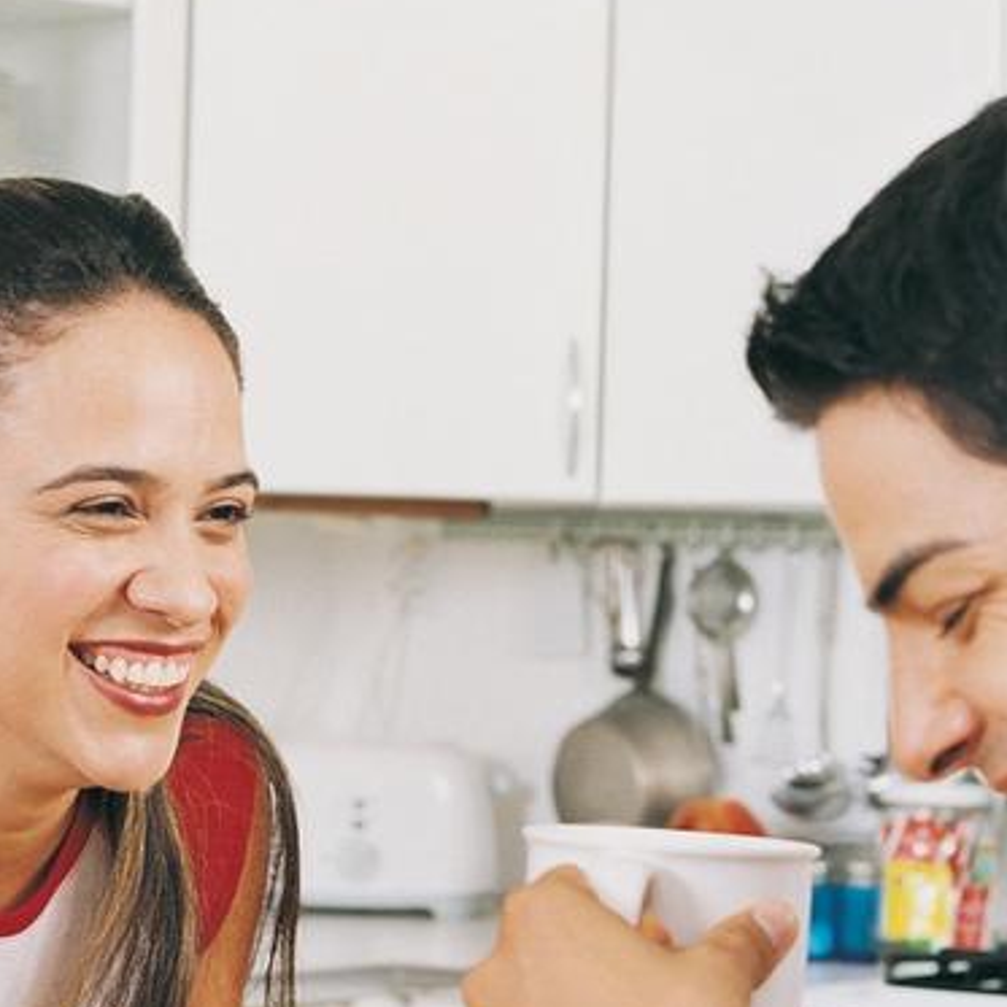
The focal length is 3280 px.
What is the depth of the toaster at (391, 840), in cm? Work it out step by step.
Endpoints: (297, 816), (528, 816)
True span ≈ 30.2 cm
Span in pixels = 528 - 297 = 231 px
Distance from the camera = focal length · true span / span in pixels = 3280 · 30.2 / 231 = 428.8 cm
